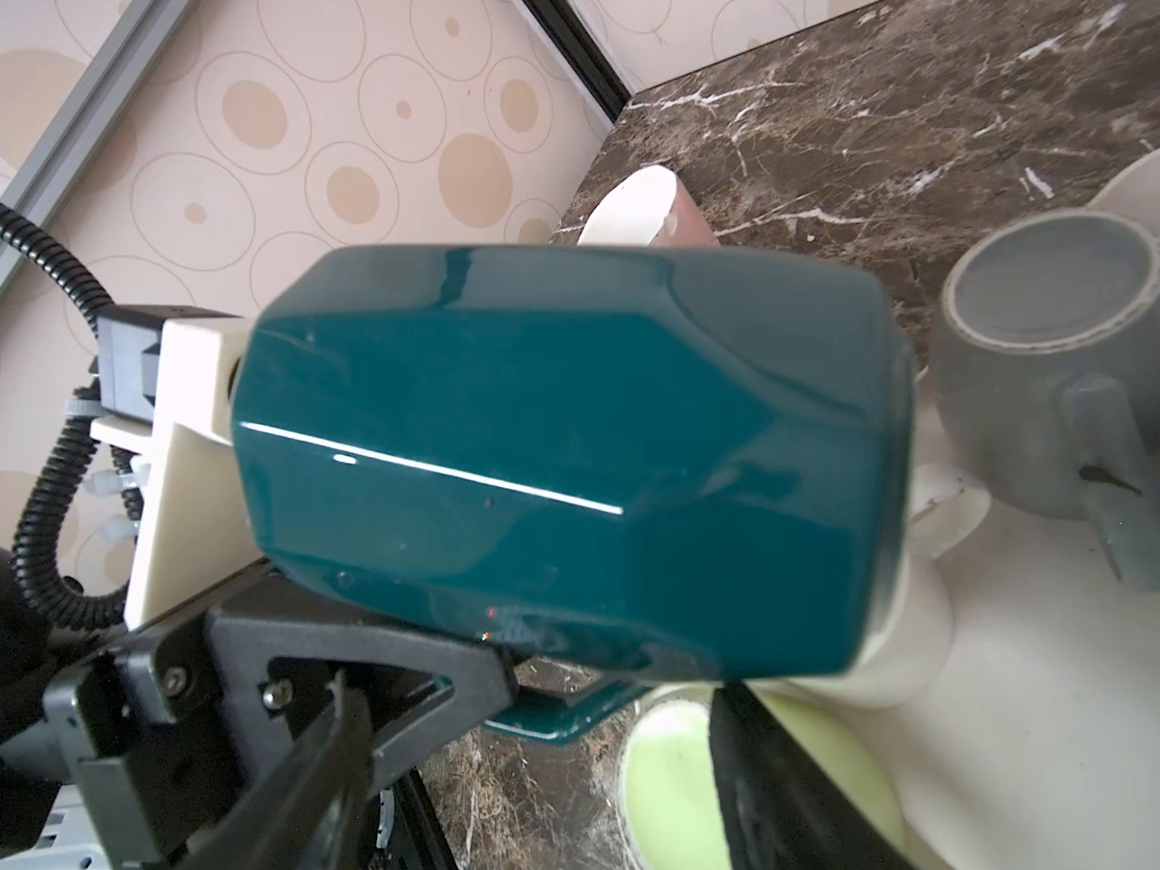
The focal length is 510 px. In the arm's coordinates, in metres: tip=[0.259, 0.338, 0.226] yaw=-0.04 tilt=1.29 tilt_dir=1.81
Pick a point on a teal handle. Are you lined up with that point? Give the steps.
Teal handle: pixel (547, 718)
Spot straight below the gripper: (885, 804)
Offset right in the image: about -0.027 m
Offset up in the image: about 0.008 m
Image right, in the arm's axes = (cos(yaw), sin(yaw)) = (cos(-0.04), sin(-0.04)) = (0.999, -0.040)
Image up, in the arm's axes = (-sin(yaw), cos(yaw)) = (0.040, 0.999)
Move = offset right * image right + offset up * image up = -0.027 * (0.999, -0.040) + 0.008 * (0.040, 0.999) = (-0.027, 0.009) m
Goal = tip + move = (0.259, 0.338) + (-0.027, 0.009) = (0.232, 0.347) m
Distance to move = sqrt((-0.027)^2 + 0.009^2) = 0.028 m
Lined up (within 0.02 m)? 0.028 >= 0.02, so no
